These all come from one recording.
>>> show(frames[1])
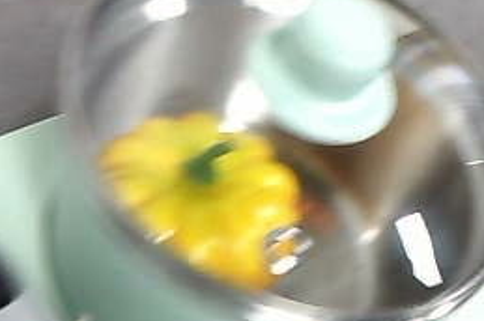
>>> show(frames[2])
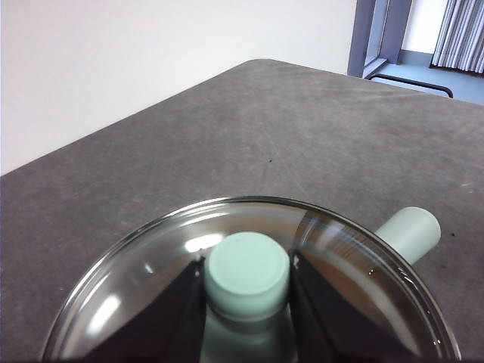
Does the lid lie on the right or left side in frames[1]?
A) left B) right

B)

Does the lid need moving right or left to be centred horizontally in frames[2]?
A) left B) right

A)

